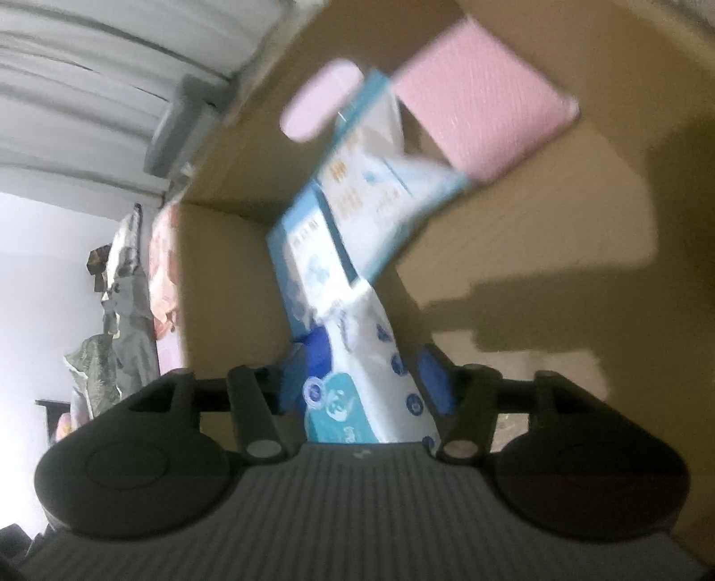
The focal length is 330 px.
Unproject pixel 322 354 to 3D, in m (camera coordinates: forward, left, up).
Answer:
(0.207, 0.026, -0.050)

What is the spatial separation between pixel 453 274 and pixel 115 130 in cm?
263.6

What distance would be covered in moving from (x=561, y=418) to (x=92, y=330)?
10.698ft

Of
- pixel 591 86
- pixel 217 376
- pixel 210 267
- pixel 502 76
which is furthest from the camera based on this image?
pixel 210 267

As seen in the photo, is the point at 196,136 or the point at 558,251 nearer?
the point at 558,251

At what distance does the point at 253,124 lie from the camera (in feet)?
0.70

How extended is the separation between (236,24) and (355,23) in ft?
7.03

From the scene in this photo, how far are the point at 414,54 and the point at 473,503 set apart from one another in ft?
0.79

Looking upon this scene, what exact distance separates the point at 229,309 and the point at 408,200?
0.15m

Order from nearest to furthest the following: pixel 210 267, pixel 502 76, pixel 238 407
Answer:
pixel 238 407 → pixel 502 76 → pixel 210 267

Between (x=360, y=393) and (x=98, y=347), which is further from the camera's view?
(x=98, y=347)

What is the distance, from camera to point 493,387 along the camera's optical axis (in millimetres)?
79

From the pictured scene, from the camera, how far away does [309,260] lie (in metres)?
0.26

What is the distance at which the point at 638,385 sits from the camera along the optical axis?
4.37 inches

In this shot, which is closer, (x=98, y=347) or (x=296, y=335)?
(x=296, y=335)

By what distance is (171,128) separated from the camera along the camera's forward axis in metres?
1.46

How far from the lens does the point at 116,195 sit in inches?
86.89

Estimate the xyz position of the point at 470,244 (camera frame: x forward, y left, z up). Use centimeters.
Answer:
(18.1, -6.0, 1.8)

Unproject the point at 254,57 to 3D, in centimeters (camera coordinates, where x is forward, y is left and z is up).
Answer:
(171.5, 69.9, 139.8)

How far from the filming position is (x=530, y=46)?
0.14 m

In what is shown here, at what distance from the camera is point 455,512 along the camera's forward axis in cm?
4.1

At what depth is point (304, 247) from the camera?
261 mm
